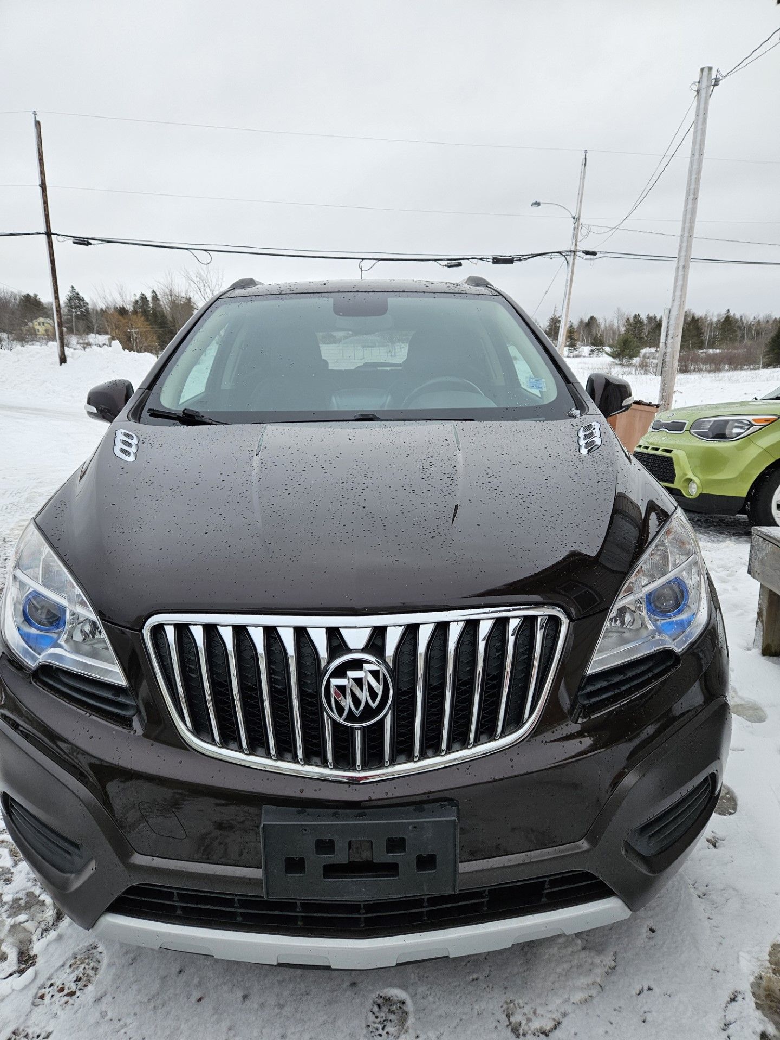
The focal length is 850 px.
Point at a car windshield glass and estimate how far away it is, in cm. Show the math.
Location: (362, 360)
Endpoints: (166, 369), (549, 360)
Size in pixels = √((549 - 166)² + (369 - 360)²) = 383 px
True size ≈ 123.6 cm
Depth = focal length × true size / size in pixels = 850 × 123.6 / 383 = 274.3 cm
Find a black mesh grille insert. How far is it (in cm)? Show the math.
Location: (360, 913)
Endpoints: (110, 909), (610, 892)
Size in pixels = √((610 - 110)² + (909 - 892)²) = 500 px
True size ≈ 91.0 cm
Depth = focal length × true size / size in pixels = 850 × 91.0 / 500 = 154.7 cm
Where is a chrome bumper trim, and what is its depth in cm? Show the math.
Location: (367, 946)
Endpoints: (101, 937), (629, 912)
Size in pixels = √((629 - 101)² + (937 - 912)²) = 529 px
True size ≈ 94.6 cm
Depth = focal length × true size / size in pixels = 850 × 94.6 / 529 = 152.0 cm
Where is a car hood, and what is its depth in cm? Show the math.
Location: (355, 519)
Endpoints: (43, 524), (667, 514)
Size in pixels = √((667 - 43)² + (524 - 514)²) = 624 px
True size ≈ 127.4 cm
Depth = focal length × true size / size in pixels = 850 × 127.4 / 624 = 173.5 cm
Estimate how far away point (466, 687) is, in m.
1.514
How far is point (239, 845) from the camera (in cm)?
150.3
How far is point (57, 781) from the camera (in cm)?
154.6
